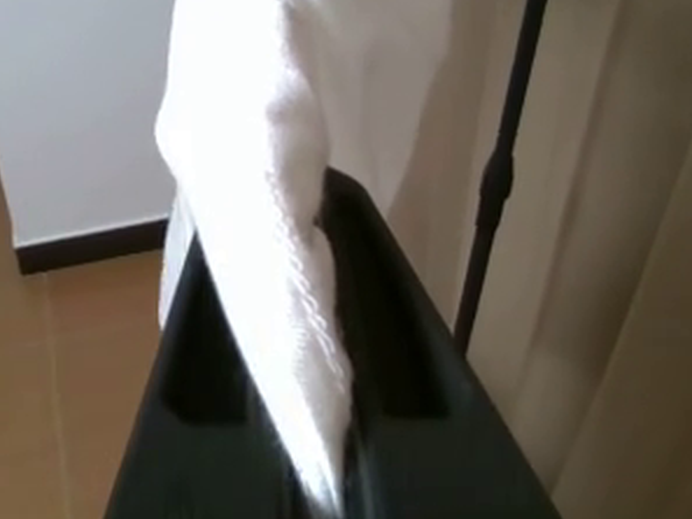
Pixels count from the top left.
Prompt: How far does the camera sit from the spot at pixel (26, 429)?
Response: 153 cm

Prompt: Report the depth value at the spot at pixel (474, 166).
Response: 131 cm

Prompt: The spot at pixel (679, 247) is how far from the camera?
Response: 89 cm

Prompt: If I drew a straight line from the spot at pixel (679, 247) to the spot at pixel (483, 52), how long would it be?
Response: 46 cm

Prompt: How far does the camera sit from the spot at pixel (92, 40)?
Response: 165 cm

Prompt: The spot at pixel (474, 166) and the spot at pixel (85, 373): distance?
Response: 98 cm

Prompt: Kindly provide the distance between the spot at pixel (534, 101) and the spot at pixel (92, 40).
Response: 105 cm

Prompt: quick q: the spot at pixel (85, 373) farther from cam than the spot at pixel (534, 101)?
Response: yes

